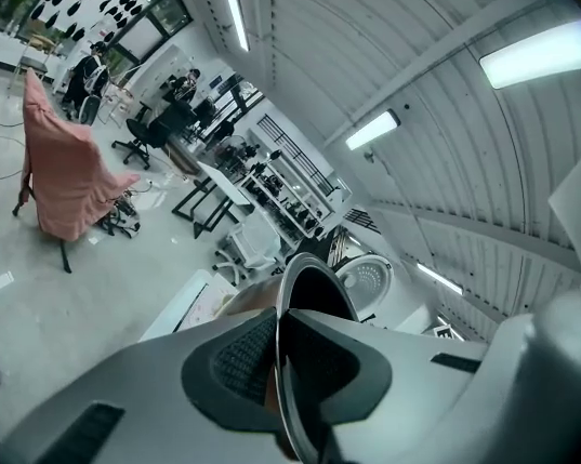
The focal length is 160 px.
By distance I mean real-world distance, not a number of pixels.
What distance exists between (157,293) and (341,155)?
4153 millimetres

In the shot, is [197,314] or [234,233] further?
[234,233]

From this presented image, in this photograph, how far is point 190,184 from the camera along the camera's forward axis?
279.8 cm

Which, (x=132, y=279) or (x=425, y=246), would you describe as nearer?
(x=132, y=279)

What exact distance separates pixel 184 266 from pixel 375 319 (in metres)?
5.231

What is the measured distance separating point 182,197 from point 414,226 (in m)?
4.450

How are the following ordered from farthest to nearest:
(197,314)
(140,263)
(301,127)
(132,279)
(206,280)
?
(301,127) → (140,263) → (132,279) → (206,280) → (197,314)

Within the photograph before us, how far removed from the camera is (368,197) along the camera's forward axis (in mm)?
4001

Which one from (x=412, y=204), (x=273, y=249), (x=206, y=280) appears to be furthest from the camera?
(x=412, y=204)

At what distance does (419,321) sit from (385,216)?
312.2 cm

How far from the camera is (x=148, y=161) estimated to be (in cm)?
190.9

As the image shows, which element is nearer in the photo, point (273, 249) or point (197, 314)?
point (197, 314)

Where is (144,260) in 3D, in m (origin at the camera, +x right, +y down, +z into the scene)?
(-1.172, 0.234, 1.031)

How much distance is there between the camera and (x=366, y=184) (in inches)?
148.52

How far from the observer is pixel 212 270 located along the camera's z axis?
1732 millimetres

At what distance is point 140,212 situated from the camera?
126.7 centimetres

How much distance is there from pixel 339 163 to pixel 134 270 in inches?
166.72

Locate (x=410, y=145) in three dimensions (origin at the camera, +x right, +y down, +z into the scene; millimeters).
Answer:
(1605, -1131, 1779)

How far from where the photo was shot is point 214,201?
3.157 m

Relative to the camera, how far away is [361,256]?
452mm

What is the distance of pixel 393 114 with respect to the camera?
128.0 cm

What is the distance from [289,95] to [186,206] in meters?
3.257

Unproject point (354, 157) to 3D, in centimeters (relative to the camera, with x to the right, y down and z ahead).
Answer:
(139.1, -160.1, 326.5)
